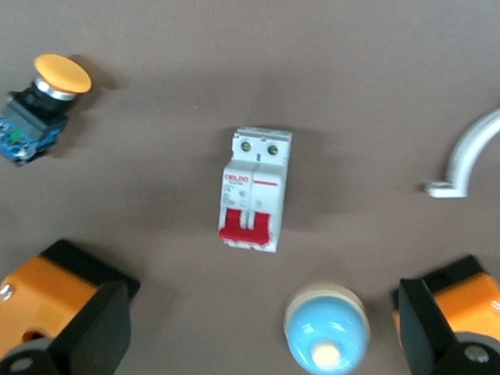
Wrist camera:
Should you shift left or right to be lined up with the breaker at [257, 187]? Left, no doubt.
